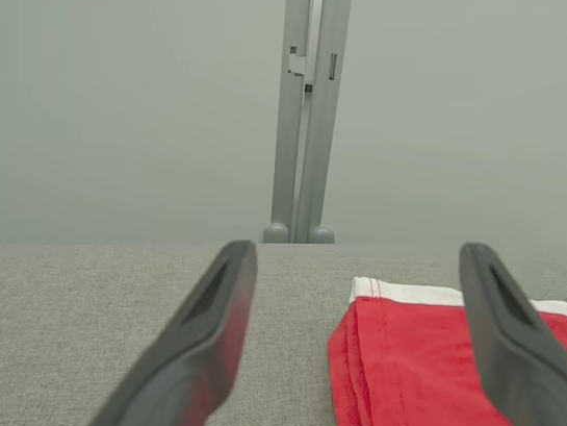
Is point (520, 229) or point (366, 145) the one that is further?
point (520, 229)

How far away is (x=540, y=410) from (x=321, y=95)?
68.4cm

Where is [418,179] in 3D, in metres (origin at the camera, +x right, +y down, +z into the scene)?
(0.217, -0.054, 0.797)

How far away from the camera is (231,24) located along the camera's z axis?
677 millimetres

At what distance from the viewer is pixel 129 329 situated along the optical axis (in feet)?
1.086

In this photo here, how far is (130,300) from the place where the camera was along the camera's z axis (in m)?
0.364

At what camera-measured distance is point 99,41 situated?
0.665m

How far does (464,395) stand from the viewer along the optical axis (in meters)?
0.248

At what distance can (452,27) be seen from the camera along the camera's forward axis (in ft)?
2.319

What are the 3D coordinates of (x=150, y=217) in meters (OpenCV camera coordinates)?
(-0.192, 0.006, 0.770)

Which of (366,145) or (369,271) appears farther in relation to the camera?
(366,145)

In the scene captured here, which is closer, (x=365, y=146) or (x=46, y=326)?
(x=46, y=326)

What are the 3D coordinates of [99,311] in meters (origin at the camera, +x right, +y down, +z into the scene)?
(-0.120, 0.065, 0.348)

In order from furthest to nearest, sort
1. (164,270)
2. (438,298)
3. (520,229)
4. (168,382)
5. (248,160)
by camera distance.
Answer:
(520,229) → (248,160) → (164,270) → (438,298) → (168,382)

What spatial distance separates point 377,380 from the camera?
25.2 centimetres

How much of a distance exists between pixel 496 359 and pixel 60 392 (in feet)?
0.870

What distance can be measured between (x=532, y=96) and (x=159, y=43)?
21.89 inches

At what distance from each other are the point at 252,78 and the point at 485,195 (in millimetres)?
428

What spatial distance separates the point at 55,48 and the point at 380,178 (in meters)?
0.472

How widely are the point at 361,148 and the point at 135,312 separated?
49.5 centimetres

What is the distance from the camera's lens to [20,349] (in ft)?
1.015

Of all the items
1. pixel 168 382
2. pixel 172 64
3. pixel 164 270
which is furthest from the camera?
pixel 172 64

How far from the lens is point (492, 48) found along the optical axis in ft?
2.384
